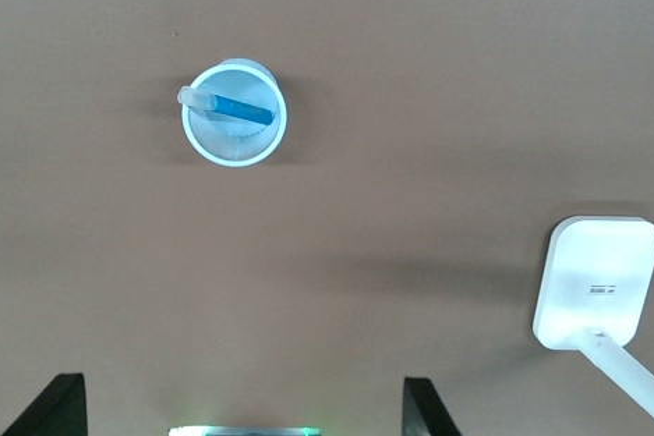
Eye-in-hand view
What distance along the pointing axis separates the jaws from the blue marker @ (202, 100), in centimeters? Number only.
31.2

To point the jaws dead-on at the blue marker @ (202, 100), how much should they move horizontally and vertically in the tool frame, in centimeters?
left: 5.6 and up: 10.4

